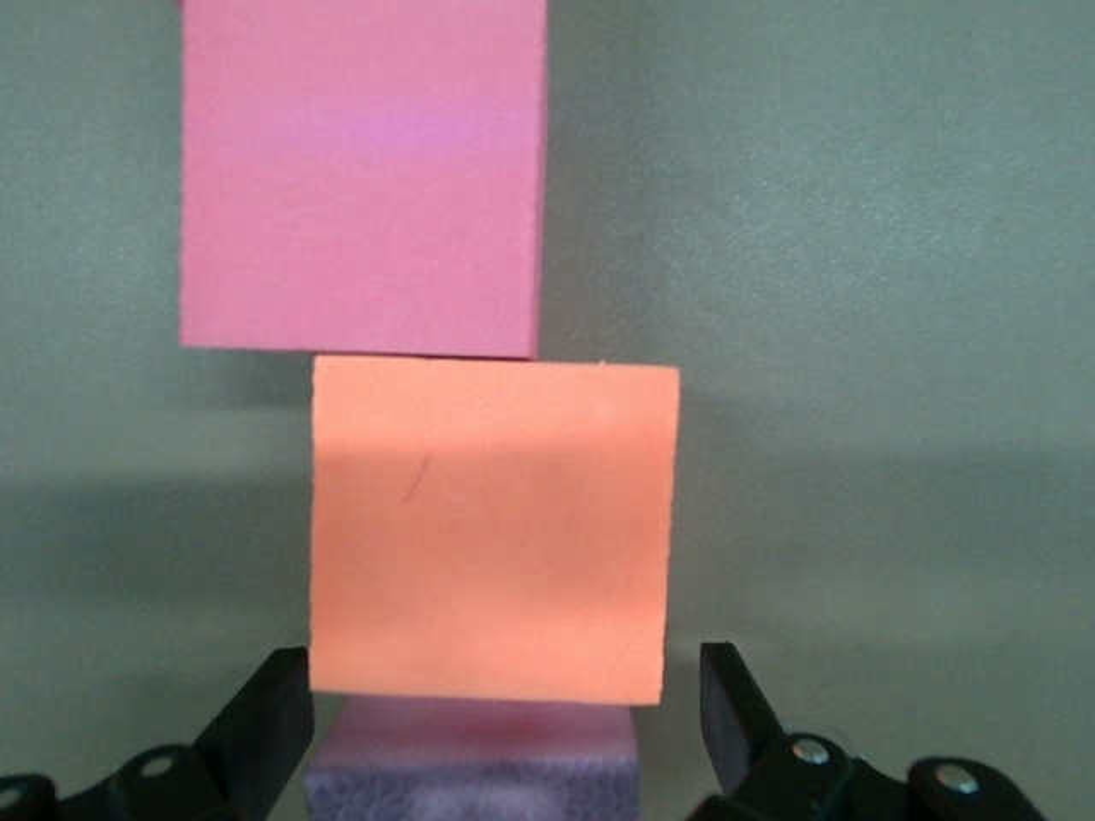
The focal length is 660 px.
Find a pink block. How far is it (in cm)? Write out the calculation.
Location: (363, 135)
Edge pixels: (183, 178), (543, 178)
Size in pixels = 543 − 183 = 360 px
Real size ≈ 5.9 cm
Depth = focal length × real size ÷ size in pixels = 660 × 5.9 ÷ 360 = 10.8 cm
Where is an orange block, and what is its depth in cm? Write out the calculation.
Location: (497, 495)
Edge pixels: (314, 523), (668, 536)
Size in pixels = √((668 − 314)² + (536 − 523)²) = 354 px
Real size ≈ 6.1 cm
Depth = focal length × real size ÷ size in pixels = 660 × 6.1 ÷ 354 = 11.4 cm
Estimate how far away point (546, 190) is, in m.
0.168
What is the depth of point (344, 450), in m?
0.112
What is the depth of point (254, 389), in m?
0.172
